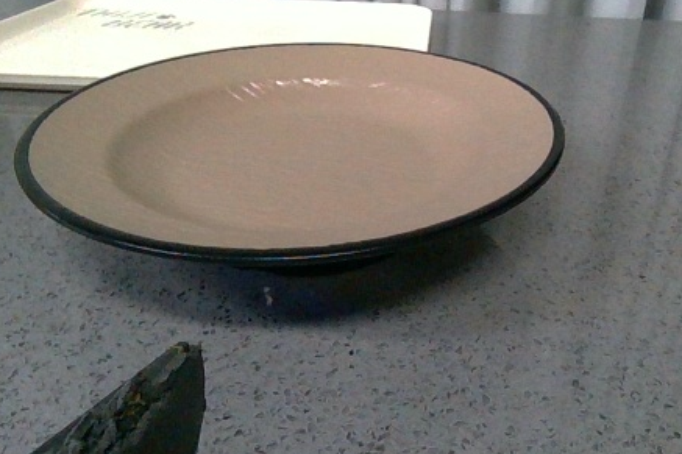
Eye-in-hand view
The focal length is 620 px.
Q: Euclidean distance, fingertips → the plate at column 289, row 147?
A: Around 0.233 metres
